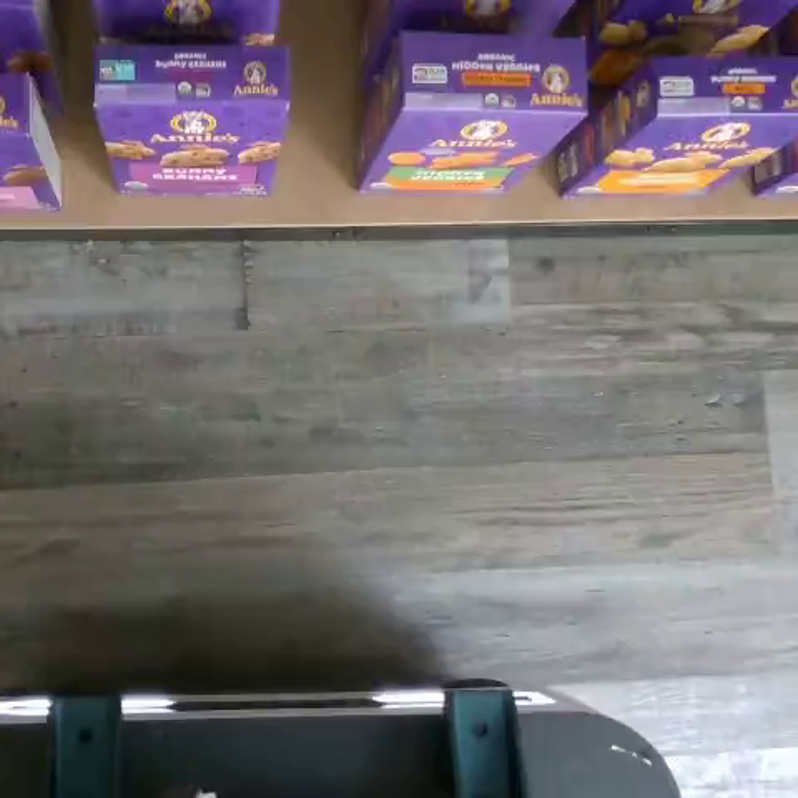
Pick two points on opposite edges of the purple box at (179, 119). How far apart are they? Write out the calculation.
True span: about 13.9 cm
Edges: (96, 118), (286, 121)
Span in pixels = sqrt((286 - 96)^2 + (121 - 118)^2) = 190 px
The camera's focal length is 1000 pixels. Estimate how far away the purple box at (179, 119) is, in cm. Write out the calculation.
Distance = focal length * true span / span in pixels = 1000 * 13.9 / 190 = 73.2 cm
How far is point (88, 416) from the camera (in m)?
0.952
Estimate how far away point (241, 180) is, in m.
0.868
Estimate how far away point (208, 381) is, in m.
0.964
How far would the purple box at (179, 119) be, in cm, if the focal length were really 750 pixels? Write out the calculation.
Distance = focal length * true span / span in pixels = 750 * 13.9 / 190 = 54.9 cm
